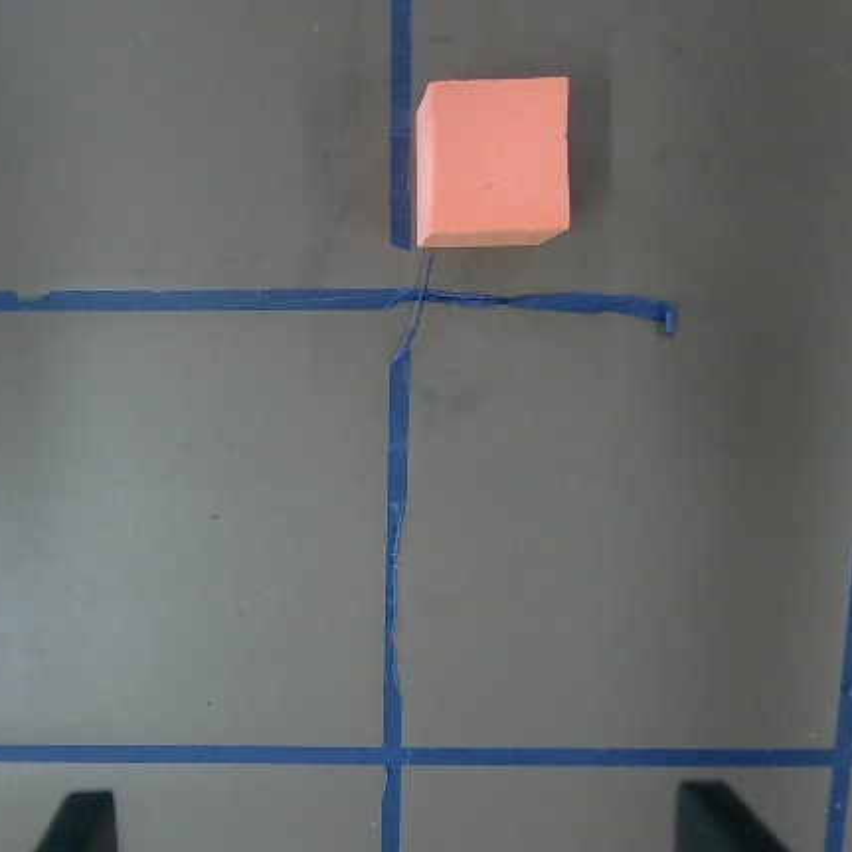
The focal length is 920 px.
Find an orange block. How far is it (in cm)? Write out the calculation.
Location: (491, 137)
Opposite edges: (418, 164), (566, 161)
Size in the image = sqrt((566 - 418)^2 + (164 - 161)^2) = 148 px
Actual size ≈ 6.2 cm
Distance from the camera = focal length * actual size / size in the image = 920 * 6.2 / 148 = 38.5 cm
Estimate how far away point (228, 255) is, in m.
0.450
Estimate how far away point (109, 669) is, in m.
0.484
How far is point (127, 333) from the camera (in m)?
0.457
